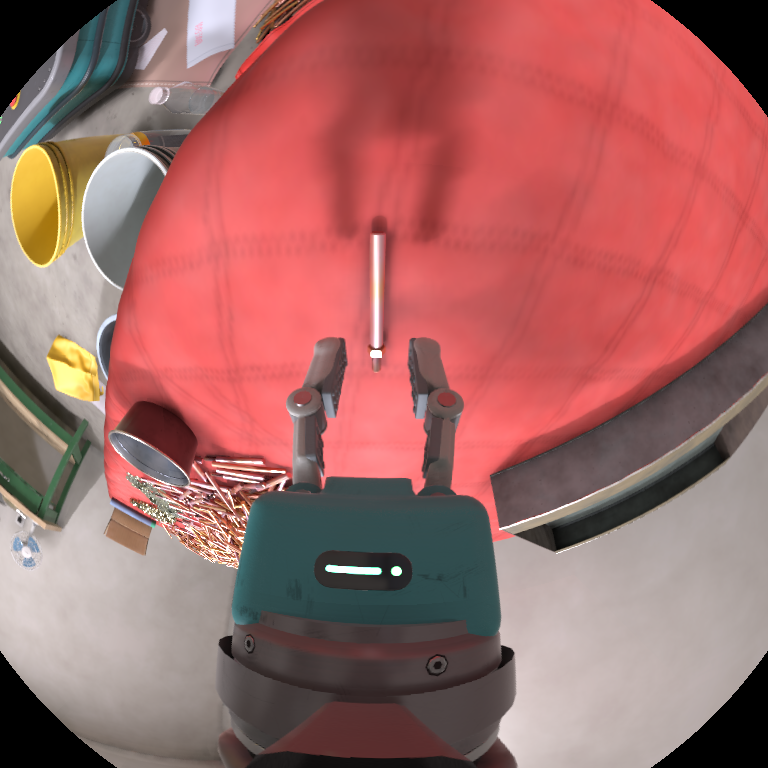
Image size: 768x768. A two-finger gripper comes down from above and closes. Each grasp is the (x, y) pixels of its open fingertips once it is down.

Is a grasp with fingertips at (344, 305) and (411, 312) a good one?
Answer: Yes

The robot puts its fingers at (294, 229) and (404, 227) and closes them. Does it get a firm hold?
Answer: No

